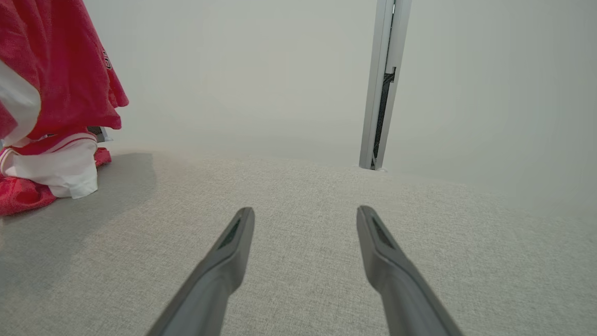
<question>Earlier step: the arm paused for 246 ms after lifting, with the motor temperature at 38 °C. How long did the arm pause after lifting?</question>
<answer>It paused for 246 ms.</answer>
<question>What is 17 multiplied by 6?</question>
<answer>102</answer>
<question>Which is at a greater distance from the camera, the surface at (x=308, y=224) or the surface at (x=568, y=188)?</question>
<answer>The surface at (x=568, y=188).</answer>
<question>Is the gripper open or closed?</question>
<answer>Open.</answer>
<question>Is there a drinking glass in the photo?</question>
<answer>No, there isn't.</answer>
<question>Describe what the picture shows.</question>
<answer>Two grey gripper fingers point over a pale, textured surface, with red and white fabric at the left and a metal post against a plain light background.</answer>
